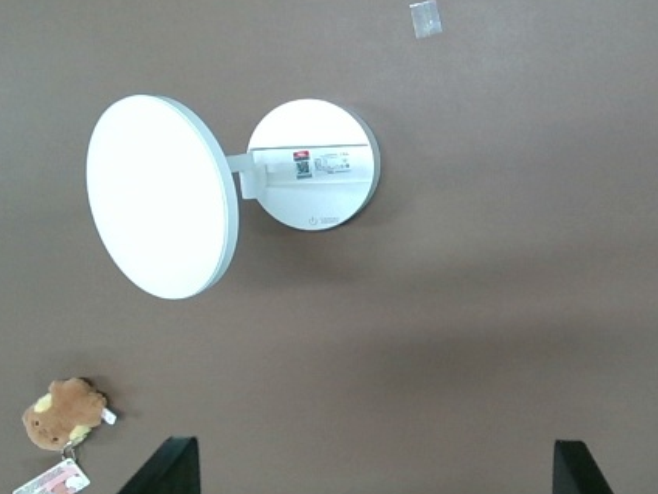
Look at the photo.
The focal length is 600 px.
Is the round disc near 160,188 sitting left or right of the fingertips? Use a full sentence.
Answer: To line up with the round disc near 160,188, the gripper must shift left.
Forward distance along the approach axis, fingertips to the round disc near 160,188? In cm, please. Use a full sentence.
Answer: In the gripper's forward direction, the gap from the tips to the round disc near 160,188 measures 17.9 cm.
